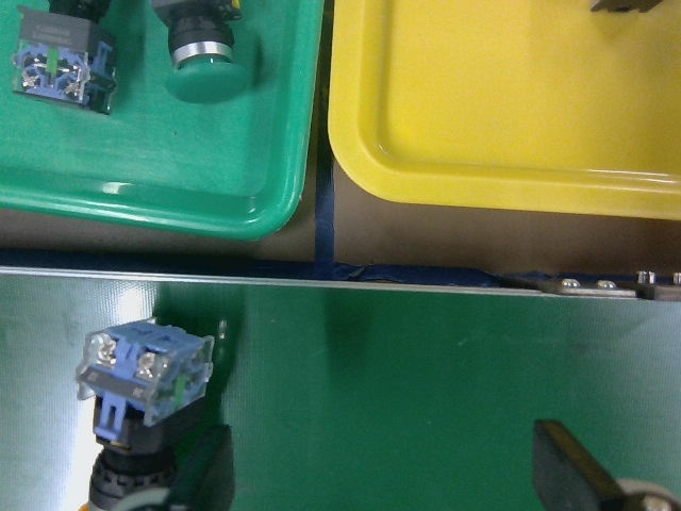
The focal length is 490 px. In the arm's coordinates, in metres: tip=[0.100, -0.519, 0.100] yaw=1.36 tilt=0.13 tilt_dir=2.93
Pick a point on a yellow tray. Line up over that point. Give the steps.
Yellow tray: at (540, 105)
Going straight down, the gripper lands at: (373, 403)
Error right in the picture ≈ 0.092 m
Error up in the picture ≈ 0.134 m
Picture right, in the arm's axes = (cos(yaw), sin(yaw)) = (cos(1.36), sin(1.36)) = (0.209, 0.978)
Picture up, in the arm's axes = (-sin(yaw), cos(yaw)) = (-0.978, 0.209)
Move = error right · picture right + error up · picture up = 0.092 · (0.209, 0.978) + 0.134 · (-0.978, 0.209) = (-0.112, 0.118) m
Target = tip + move = (0.100, -0.519) + (-0.112, 0.118) = (-0.012, -0.401) m
Distance to move = √((-0.112)² + 0.118²) = 0.163 m
Lined up to begin with (within 0.02 m)? 0.163 ≥ 0.02, so no
